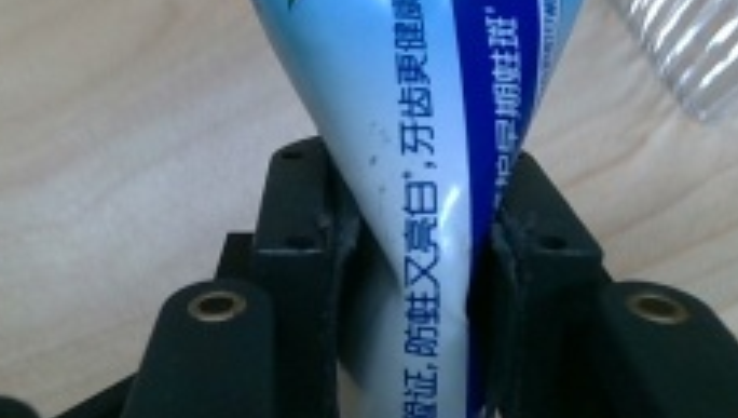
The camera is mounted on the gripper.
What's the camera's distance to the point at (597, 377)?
7.6 centimeters
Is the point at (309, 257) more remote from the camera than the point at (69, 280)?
No
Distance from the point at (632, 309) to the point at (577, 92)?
11.8 centimeters
